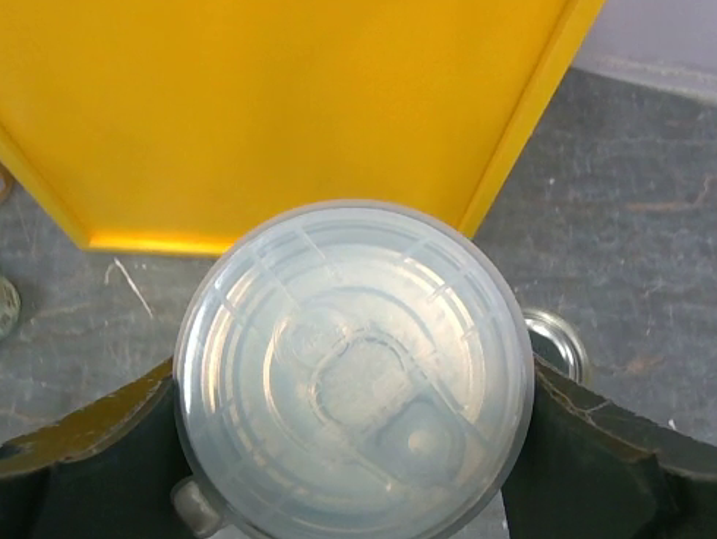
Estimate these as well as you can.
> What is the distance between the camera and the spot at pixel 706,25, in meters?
Approximately 0.589 m.
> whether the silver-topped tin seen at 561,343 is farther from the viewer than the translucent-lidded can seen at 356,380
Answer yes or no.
Yes.
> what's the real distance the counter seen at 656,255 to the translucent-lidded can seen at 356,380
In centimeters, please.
Approximately 55.1 cm.
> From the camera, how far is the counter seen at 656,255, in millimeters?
Approximately 564 mm.
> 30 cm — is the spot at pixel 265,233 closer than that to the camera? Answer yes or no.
Yes.
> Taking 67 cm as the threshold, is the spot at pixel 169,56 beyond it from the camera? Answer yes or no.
No.
